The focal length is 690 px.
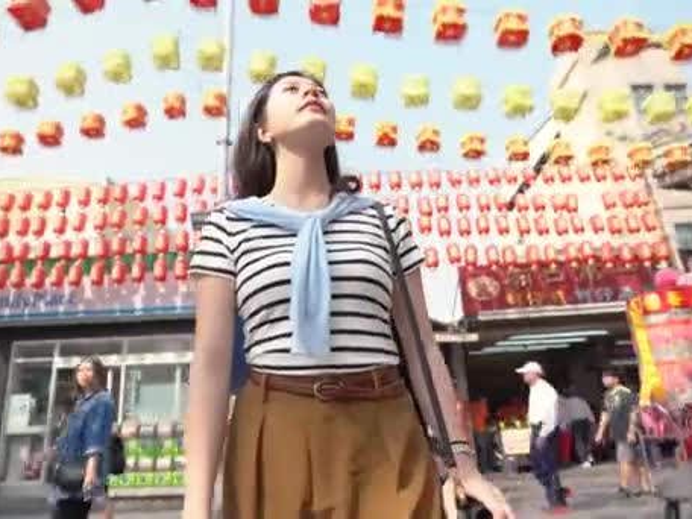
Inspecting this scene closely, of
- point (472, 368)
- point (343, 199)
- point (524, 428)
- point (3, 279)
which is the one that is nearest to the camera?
point (343, 199)

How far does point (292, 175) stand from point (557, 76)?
2476 cm

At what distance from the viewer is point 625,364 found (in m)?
17.0

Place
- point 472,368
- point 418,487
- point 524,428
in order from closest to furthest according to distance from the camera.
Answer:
point 418,487, point 524,428, point 472,368

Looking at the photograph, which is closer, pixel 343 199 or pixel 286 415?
pixel 286 415

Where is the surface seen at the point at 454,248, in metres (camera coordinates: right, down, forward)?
(2.10, -0.22, 13.40)

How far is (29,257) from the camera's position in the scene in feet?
42.4

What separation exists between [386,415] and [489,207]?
40.2 feet

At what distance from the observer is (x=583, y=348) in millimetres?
17627

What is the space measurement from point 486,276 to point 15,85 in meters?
9.93

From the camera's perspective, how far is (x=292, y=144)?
1790mm

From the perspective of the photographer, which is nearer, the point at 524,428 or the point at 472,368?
the point at 524,428

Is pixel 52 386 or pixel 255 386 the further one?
pixel 52 386

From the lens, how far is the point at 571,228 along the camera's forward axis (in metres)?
13.6

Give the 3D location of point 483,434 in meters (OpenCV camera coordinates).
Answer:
(3.23, 4.13, 16.29)

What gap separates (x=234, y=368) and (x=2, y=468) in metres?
13.6

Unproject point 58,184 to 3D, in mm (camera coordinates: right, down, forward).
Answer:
(-7356, -1921, 17513)

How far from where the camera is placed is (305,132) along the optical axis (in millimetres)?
1758

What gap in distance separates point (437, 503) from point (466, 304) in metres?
13.3

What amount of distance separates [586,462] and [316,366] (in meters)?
15.2

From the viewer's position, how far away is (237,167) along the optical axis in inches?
76.4

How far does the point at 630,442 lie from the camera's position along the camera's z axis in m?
8.97

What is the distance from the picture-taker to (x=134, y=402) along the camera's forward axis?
12955mm
